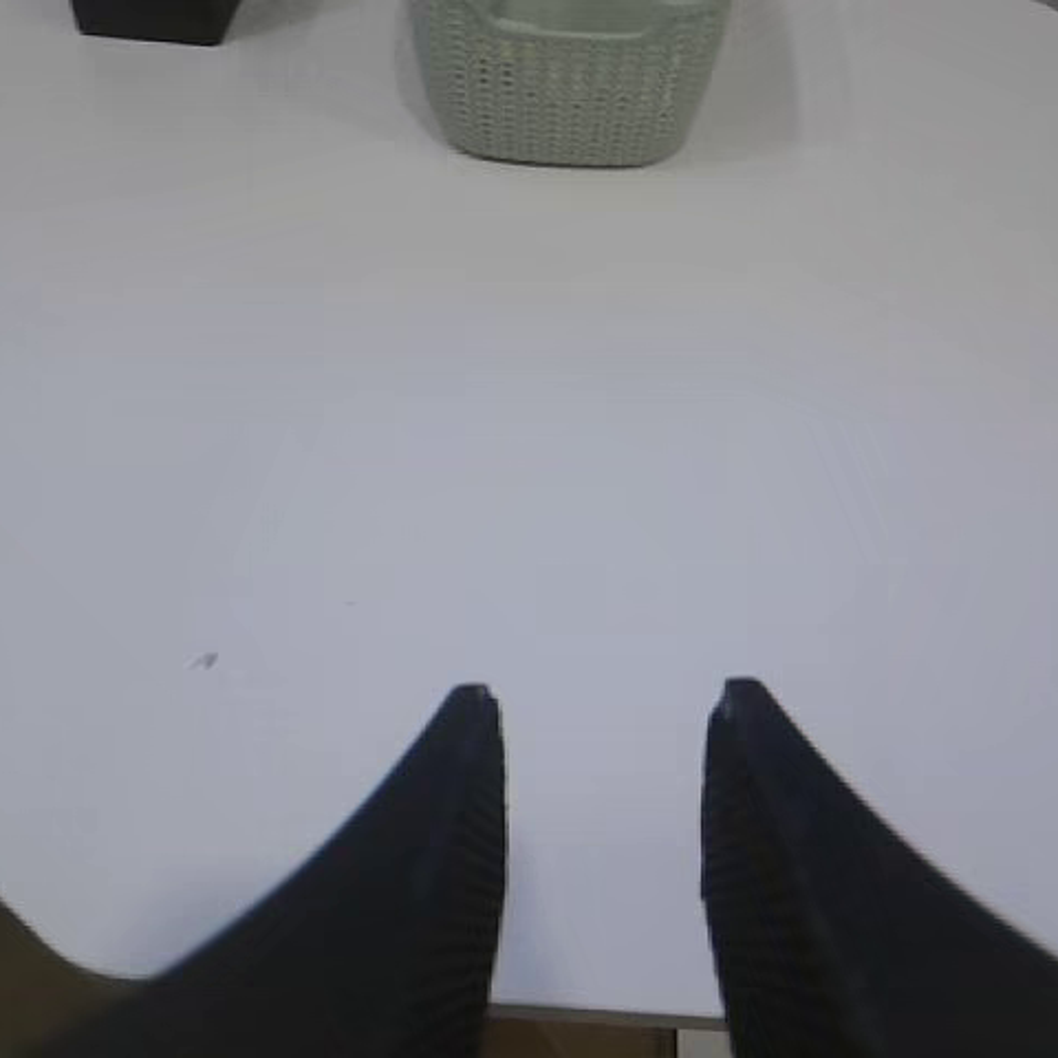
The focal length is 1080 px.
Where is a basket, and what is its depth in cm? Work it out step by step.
Pixel: (549, 82)
Edge pixels: (426, 83), (706, 83)
Size in pixels = 706 - 426 = 280 px
True size ~ 12.8 cm
Distance = focal length * true size / size in pixels = 1080 * 12.8 / 280 = 49.4 cm
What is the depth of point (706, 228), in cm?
50.7
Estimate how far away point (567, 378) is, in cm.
44.4
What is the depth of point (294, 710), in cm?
34.7
